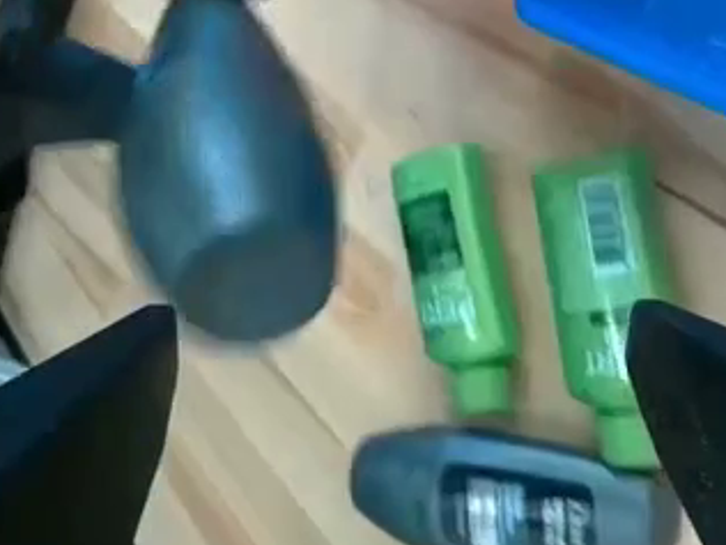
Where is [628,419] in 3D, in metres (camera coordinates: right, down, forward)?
(0.082, 0.045, 0.235)

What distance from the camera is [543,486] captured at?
0.249m

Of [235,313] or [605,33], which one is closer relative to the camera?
[235,313]

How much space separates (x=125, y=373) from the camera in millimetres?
86

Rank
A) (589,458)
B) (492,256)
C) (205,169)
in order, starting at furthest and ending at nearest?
(492,256) > (589,458) > (205,169)

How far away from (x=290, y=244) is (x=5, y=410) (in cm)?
6.9

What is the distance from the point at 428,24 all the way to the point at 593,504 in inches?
7.45

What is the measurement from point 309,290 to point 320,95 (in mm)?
220

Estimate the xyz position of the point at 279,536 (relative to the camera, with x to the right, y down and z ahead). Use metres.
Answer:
(-0.043, 0.133, 0.386)

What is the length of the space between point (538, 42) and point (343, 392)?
176mm

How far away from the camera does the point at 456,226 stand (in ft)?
0.884

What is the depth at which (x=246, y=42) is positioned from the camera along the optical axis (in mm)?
159

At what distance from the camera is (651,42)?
205mm

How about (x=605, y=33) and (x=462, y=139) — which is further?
(x=462, y=139)

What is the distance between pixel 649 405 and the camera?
0.103 metres

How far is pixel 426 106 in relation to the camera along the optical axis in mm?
304

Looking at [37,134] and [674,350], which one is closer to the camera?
[674,350]

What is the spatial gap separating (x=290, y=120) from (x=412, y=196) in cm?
13.6

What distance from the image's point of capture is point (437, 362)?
28.1cm

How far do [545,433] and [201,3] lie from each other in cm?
19.4

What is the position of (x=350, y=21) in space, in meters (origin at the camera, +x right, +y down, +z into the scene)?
(-0.006, -0.112, 0.328)

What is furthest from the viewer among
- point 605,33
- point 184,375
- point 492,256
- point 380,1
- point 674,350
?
point 184,375

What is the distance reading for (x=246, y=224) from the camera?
0.427ft
